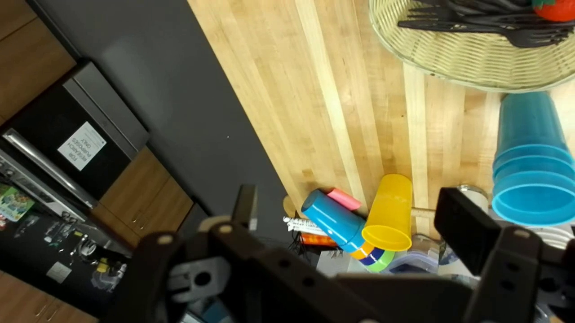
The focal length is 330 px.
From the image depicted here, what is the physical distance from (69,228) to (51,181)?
75.2 cm

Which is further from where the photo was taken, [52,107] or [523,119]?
[52,107]

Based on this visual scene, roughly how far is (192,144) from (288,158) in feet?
7.24

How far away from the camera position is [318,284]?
3.22 inches

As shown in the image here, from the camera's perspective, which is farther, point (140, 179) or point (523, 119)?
point (140, 179)

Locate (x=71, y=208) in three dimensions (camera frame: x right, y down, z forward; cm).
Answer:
(-146.4, 31.8, 222.3)

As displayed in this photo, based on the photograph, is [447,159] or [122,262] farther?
[122,262]

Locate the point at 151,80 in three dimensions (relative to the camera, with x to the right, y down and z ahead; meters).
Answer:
(-0.969, -0.570, 2.330)

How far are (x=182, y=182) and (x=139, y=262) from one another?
3.43m

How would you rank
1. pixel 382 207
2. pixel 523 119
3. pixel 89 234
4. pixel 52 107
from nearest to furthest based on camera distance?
pixel 523 119 → pixel 382 207 → pixel 52 107 → pixel 89 234

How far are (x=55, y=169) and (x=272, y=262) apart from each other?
250.1 cm

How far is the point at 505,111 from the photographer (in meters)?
0.42

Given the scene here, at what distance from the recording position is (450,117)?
1.645 feet

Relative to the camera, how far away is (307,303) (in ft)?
0.25

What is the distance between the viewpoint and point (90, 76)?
2378 mm

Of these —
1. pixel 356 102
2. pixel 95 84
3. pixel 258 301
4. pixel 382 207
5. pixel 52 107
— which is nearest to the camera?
pixel 258 301

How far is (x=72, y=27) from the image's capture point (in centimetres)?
220.2

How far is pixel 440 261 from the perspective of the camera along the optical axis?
718 mm

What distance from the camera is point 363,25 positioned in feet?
1.43

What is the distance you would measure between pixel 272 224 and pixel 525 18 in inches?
124.04

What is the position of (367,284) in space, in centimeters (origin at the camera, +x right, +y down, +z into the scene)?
(2.2, 3.4, 9.1)

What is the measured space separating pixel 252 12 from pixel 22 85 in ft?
7.55

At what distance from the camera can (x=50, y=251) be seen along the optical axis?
2.56 meters
